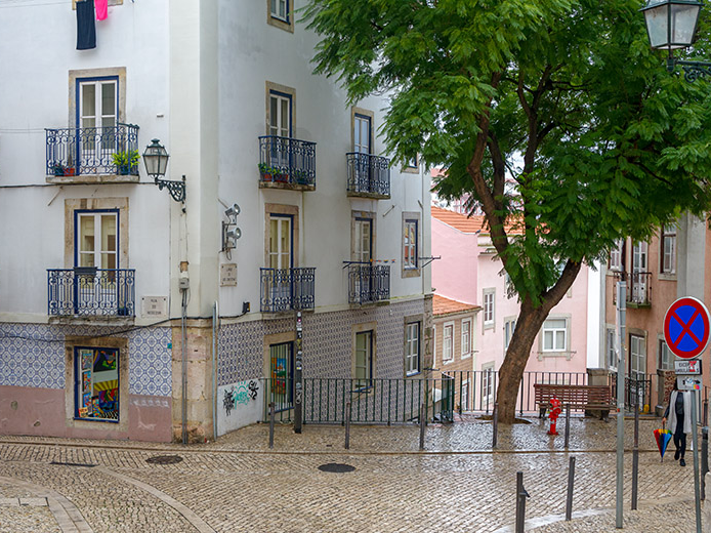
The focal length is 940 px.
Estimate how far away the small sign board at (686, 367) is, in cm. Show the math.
Opposite edges: (674, 366), (701, 366)
Physical size ~ 27.2 cm
Size in pixels = 701 - 674 = 27 px
Distance = focal length * physical size / size in pixels = 940 * 27.2 / 27 = 947.0 cm
